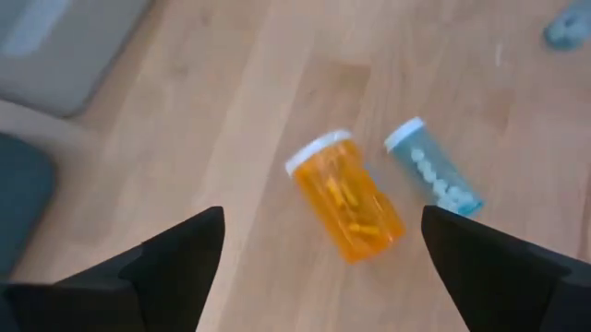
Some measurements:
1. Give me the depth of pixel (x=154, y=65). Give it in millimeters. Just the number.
249
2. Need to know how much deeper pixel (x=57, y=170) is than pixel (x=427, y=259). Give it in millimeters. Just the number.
63
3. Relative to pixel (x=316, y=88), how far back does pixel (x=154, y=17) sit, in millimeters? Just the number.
43
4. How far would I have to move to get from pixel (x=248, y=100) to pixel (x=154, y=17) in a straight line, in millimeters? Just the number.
127
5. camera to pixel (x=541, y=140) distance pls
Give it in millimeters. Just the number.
183
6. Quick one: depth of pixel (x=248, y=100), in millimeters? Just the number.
226
